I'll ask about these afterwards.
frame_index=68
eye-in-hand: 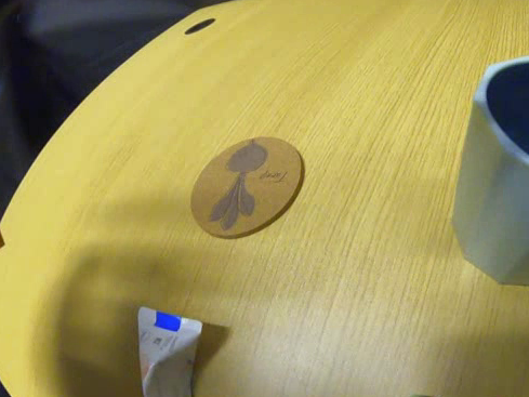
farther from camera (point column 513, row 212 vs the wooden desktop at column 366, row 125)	wooden desktop at column 366, row 125
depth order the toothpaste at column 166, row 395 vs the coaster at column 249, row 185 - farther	coaster
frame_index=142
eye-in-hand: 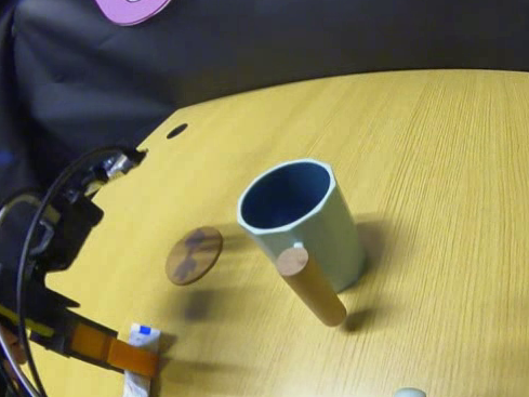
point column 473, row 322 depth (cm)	20.9
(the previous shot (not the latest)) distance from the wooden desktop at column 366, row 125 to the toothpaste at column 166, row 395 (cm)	23.4
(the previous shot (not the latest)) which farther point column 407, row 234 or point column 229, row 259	point column 229, row 259
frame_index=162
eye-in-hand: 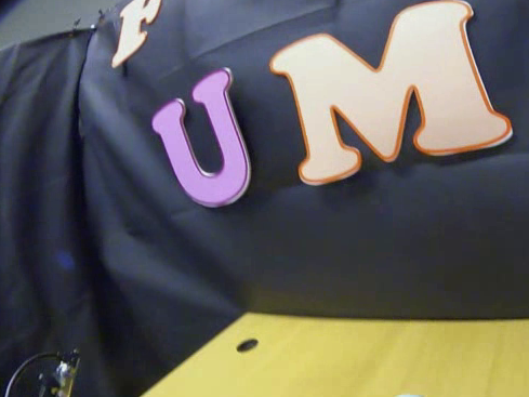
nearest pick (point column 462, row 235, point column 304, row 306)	point column 462, row 235
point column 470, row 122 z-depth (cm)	45.0
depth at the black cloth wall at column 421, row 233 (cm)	53.1
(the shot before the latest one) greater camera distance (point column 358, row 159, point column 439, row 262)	point column 358, row 159
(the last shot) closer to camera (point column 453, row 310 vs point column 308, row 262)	point column 453, row 310
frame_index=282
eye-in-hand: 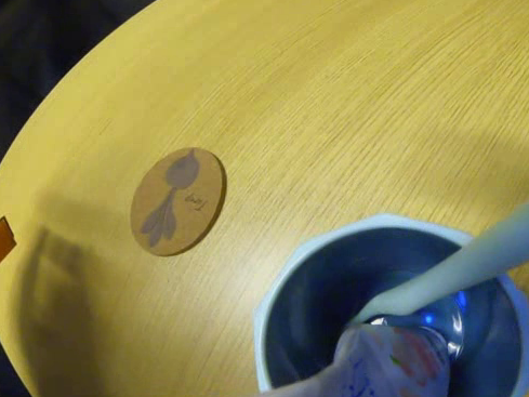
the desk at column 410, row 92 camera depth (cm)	21.8
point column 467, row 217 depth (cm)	17.1
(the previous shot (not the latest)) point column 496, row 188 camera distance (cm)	43.8
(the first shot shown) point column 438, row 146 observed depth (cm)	21.0
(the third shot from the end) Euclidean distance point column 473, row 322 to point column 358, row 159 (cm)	27.0
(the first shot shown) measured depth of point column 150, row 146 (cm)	33.7
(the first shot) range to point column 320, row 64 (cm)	31.0
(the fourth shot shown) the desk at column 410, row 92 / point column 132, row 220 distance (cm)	23.0
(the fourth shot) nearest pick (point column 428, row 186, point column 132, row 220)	point column 428, row 186
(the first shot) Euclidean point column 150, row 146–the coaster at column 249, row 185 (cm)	15.0
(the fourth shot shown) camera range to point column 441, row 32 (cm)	23.3
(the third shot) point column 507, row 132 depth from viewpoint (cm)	41.4
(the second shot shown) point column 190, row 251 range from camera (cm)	43.6
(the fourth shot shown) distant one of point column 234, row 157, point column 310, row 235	point column 234, row 157
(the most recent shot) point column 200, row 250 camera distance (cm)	23.4
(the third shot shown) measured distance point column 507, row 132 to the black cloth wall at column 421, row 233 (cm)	23.8
